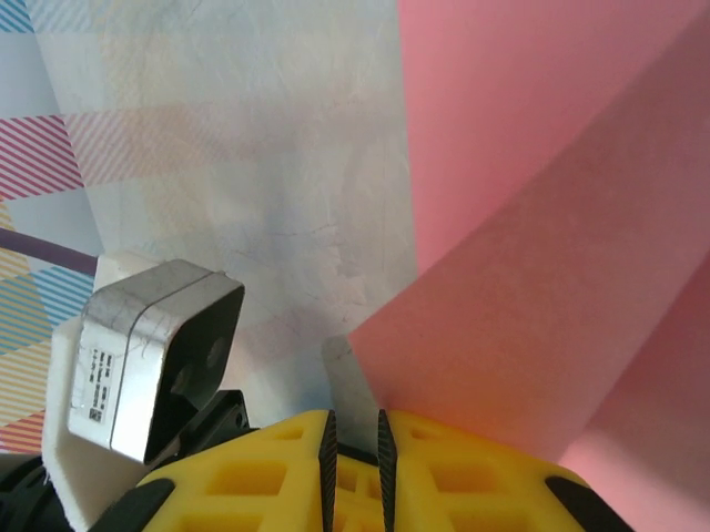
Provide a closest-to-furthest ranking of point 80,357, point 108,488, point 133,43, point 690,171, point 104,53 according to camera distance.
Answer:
point 690,171
point 80,357
point 108,488
point 133,43
point 104,53

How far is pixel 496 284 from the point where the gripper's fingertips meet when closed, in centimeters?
4.4

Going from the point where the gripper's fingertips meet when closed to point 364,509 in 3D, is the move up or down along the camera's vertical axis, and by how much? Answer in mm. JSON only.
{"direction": "down", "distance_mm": 38}

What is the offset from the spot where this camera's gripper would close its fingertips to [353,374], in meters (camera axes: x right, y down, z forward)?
(0.000, 0.003, 0.062)

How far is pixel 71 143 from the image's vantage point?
0.459m

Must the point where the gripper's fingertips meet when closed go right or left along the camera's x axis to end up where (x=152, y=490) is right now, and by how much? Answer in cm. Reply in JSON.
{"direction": "left", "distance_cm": 2.9}

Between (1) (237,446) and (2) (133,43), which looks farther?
(2) (133,43)

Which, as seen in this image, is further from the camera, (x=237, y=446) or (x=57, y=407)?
(x=57, y=407)

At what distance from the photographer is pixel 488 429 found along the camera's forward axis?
0.337 ft

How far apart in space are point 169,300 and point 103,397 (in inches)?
1.22

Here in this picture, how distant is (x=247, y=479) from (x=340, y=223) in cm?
8.1

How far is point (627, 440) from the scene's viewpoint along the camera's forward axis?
0.272 ft

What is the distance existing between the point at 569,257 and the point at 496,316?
0.077 ft

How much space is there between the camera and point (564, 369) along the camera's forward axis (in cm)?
8.9

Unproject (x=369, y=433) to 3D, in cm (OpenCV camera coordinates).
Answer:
(0.7, 6.1, 15.8)

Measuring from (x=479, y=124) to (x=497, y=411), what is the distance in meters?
0.065

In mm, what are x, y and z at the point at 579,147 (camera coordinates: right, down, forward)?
(39, -21, 74)

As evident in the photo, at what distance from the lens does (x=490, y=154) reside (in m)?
0.087

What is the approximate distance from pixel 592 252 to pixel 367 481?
106 mm

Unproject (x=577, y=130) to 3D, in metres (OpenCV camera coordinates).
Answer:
(0.039, -0.023, 0.074)

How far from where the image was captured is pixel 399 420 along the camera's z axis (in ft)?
0.267

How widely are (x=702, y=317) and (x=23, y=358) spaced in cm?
64.0

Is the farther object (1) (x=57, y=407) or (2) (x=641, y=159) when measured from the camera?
(1) (x=57, y=407)

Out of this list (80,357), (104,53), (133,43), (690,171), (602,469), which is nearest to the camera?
(690,171)

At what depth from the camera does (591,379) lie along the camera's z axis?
8.5 centimetres

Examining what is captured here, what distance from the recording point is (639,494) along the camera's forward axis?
0.085m

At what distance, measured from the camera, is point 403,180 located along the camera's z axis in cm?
10.8
